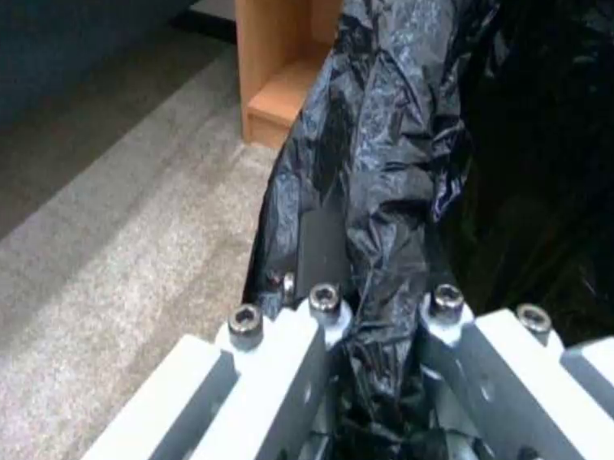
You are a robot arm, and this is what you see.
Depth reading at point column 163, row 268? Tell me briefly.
The distance from the camera to point column 163, row 268 is 612 millimeters.
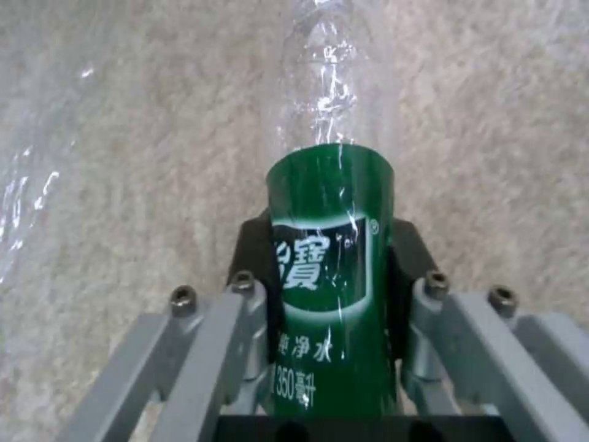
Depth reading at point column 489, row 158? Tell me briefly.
The distance from the camera to point column 489, row 158 is 155 millimeters.
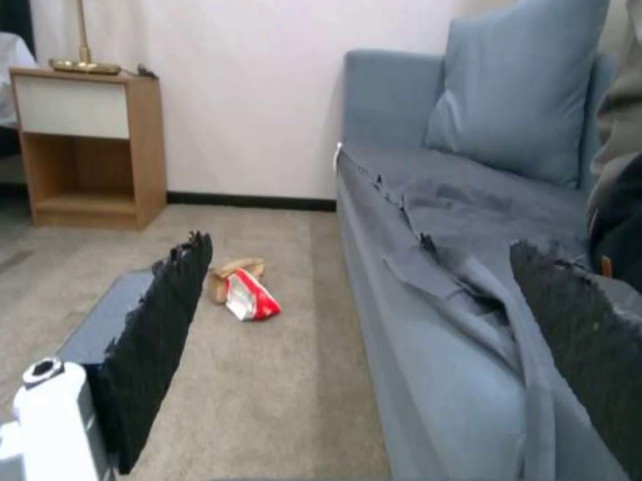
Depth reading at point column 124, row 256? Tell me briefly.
The distance from the camera to point column 124, row 256 is 1258 millimeters.
